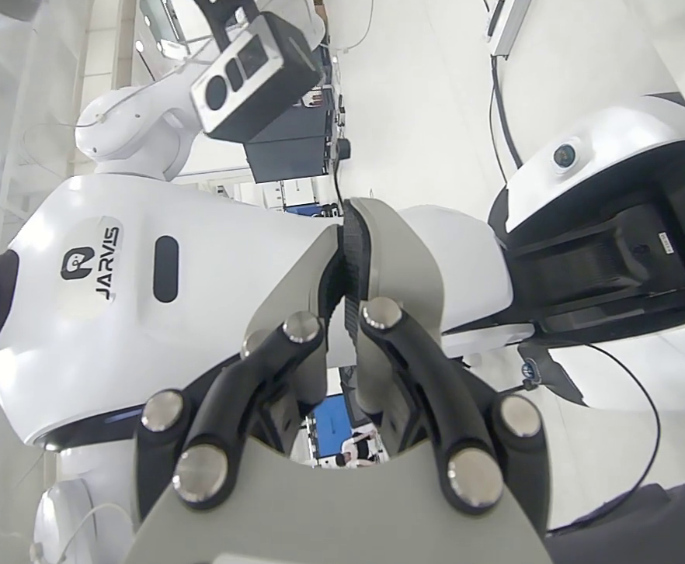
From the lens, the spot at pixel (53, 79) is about 14 feet away.
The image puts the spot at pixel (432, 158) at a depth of 7 feet.
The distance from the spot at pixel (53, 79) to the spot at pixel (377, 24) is 15 feet.
